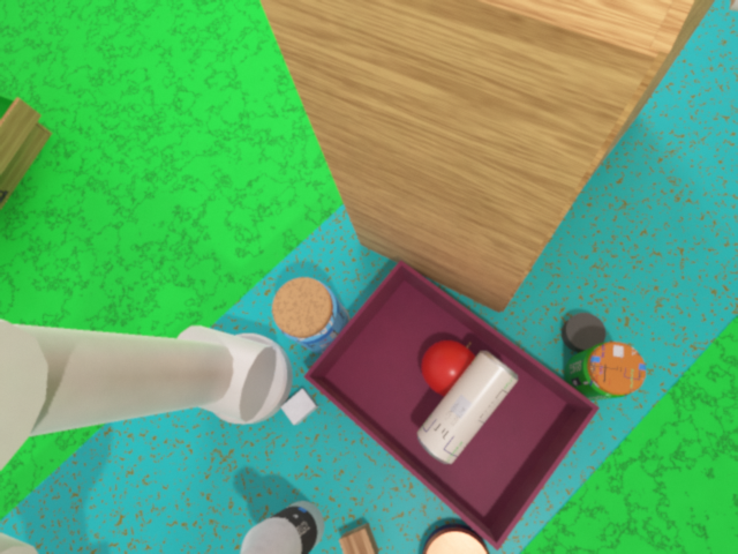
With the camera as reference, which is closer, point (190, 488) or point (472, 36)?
point (472, 36)

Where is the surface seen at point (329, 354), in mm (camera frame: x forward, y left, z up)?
(627, 52, -103)

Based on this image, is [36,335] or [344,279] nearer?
[36,335]

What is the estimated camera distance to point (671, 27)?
20.4cm

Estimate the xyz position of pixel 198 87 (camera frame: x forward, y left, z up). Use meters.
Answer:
(1.762, 0.630, 0.703)

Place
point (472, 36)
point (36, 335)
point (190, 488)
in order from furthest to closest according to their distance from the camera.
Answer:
1. point (190, 488)
2. point (36, 335)
3. point (472, 36)

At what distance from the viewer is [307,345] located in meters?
0.617

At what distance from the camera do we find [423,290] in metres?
0.671

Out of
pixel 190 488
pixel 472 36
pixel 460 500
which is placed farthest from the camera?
pixel 190 488

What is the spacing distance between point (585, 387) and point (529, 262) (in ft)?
0.685

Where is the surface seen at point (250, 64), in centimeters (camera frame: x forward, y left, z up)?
(176.2, 43.8, 78.8)

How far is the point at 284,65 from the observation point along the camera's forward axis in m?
1.741

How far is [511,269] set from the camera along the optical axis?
50.4 cm

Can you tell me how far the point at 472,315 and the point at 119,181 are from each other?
1.532 meters

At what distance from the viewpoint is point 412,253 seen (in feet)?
2.086

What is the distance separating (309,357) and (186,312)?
95.1 cm

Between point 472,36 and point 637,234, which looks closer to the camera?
point 472,36

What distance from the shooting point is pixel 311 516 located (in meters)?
0.593

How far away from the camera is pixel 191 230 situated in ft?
5.222

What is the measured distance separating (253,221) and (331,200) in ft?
0.883

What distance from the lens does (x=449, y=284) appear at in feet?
2.229

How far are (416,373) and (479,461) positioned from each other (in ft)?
0.453
